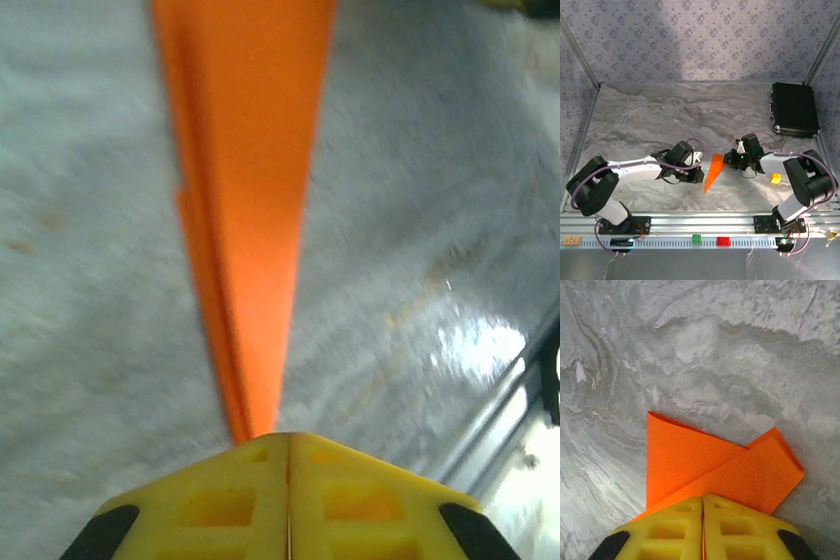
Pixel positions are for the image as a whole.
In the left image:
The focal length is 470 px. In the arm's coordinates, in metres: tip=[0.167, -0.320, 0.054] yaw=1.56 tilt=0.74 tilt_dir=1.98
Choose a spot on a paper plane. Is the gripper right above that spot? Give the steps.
Paper plane: at (245, 177)
Spot straight below the gripper: (186, 394)
Offset right in the image ≈ 0.018 m
Offset up in the image ≈ 0.058 m
Image right, in the arm's axes = (cos(yaw), sin(yaw)) = (cos(1.56), sin(1.56)) = (0.011, 1.000)
Image up, in the arm's axes = (-sin(yaw), cos(yaw)) = (-1.000, 0.011)
Move = offset right × image right + offset up × image up = 0.018 × (0.011, 1.000) + 0.058 × (-1.000, 0.011) = (-0.058, 0.019) m
Target = tip + move = (0.167, -0.320) + (-0.058, 0.019) = (0.109, -0.301) m
Distance to move = √((-0.058)² + 0.019²) = 0.061 m
Lined up (within 0.02 m)? 0.061 ≥ 0.02, so no
